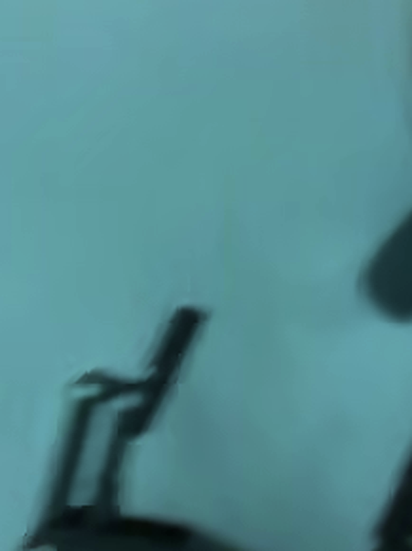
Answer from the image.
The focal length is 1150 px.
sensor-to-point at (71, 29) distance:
368 millimeters
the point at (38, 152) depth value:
372 millimeters
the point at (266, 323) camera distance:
350 millimeters
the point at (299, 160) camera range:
346 millimeters
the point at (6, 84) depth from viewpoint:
375 millimeters
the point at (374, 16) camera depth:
339 millimeters
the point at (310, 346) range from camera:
346 millimeters
